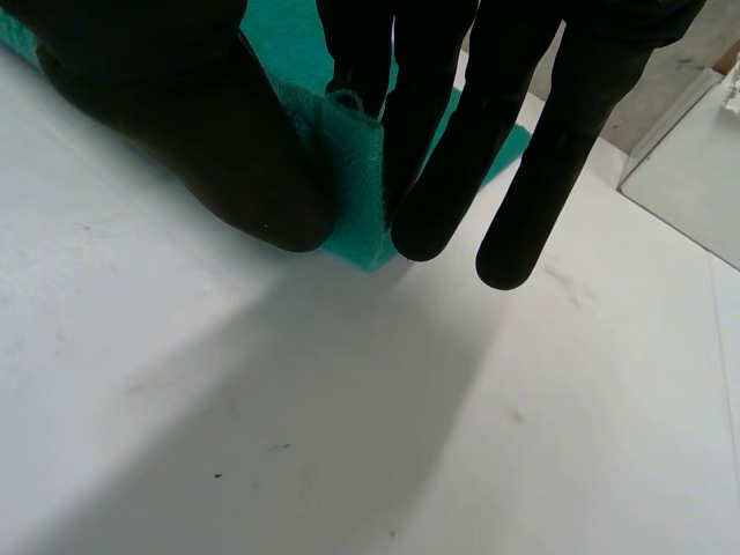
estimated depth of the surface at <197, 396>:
137mm
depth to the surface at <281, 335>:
164mm
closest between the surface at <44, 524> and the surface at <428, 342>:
The surface at <44, 524>
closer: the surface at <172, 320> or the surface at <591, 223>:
The surface at <172, 320>
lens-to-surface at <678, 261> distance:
362mm
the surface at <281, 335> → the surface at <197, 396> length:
37mm
